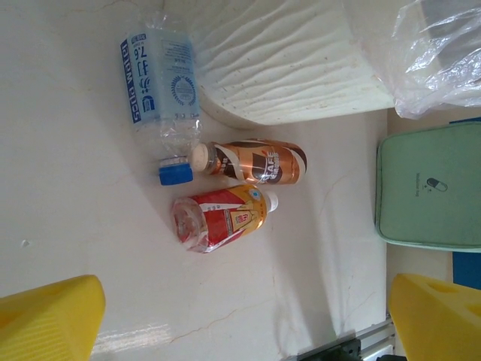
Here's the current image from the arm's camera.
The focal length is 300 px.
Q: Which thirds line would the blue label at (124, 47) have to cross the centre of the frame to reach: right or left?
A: Right
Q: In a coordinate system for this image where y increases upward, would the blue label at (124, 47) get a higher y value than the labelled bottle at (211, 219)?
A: Yes
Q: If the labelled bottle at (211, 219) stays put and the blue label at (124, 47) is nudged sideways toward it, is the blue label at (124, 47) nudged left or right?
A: Right
